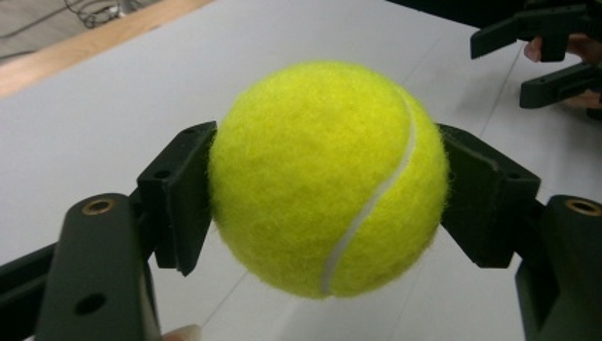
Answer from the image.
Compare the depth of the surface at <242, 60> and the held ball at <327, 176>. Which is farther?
The surface at <242, 60> is the more distant one.

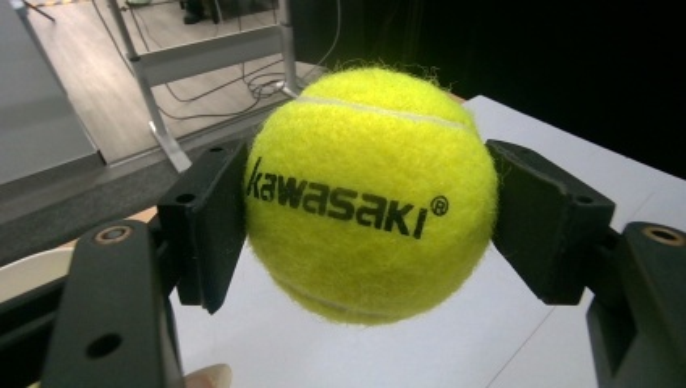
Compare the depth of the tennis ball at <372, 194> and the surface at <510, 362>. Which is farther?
The surface at <510, 362> is the more distant one.

